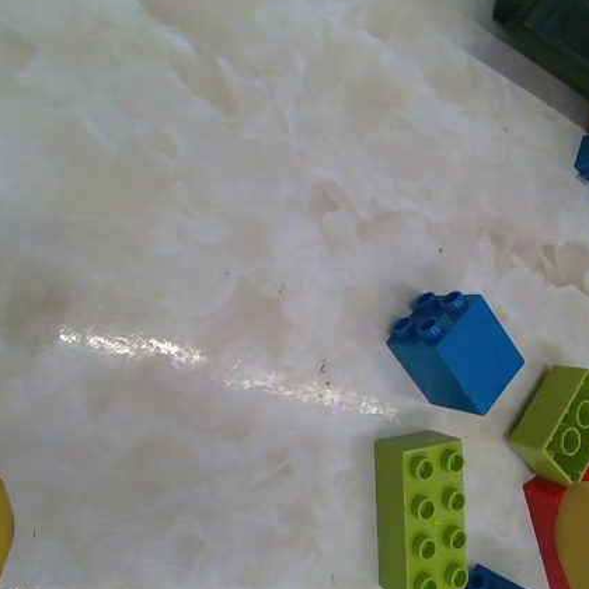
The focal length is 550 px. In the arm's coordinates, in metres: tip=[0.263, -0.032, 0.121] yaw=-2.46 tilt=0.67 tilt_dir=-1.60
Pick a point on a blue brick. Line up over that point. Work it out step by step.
Blue brick: at (452, 344)
Spot straight below the gripper: (136, 414)
Error right in the image ≈ 0.113 m
Error up in the image ≈ 0.025 m
Image right, in the arm's axes = (cos(yaw), sin(yaw)) = (cos(-2.46), sin(-2.46)) = (-0.777, -0.630)
Image up, in the arm's axes = (-sin(yaw), cos(yaw)) = (0.630, -0.777)
Move = error right × image right + error up × image up = 0.113 × (-0.777, -0.630) + 0.025 × (0.630, -0.777) = (-0.072, -0.091) m
Goal = tip + move = (0.263, -0.032) + (-0.072, -0.091) = (0.191, -0.123) m
Length of the move = √((-0.072)² + (-0.091)²) = 0.116 m
Lined up before the move (within 0.02 m)? 0.116 ≥ 0.02, so no
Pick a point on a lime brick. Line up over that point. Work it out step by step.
Lime brick: at (421, 498)
Spot straight below the gripper: (136, 414)
Error right in the image ≈ 0.108 m
Error up in the image ≈ -0.038 m
Image right, in the arm's axes = (cos(yaw), sin(yaw)) = (cos(-2.46), sin(-2.46)) = (-0.777, -0.630)
Image up, in the arm's axes = (-sin(yaw), cos(yaw)) = (0.630, -0.777)
Move = error right × image right + error up × image up = 0.108 × (-0.777, -0.630) + (-0.038) × (0.630, -0.777) = (-0.108, -0.039) m
Goal = tip + move = (0.263, -0.032) + (-0.108, -0.039) = (0.155, -0.071) m
Length of the move = √((-0.108)² + (-0.039)²) = 0.115 m
Lined up before the move (within 0.02 m)? 0.115 ≥ 0.02, so no
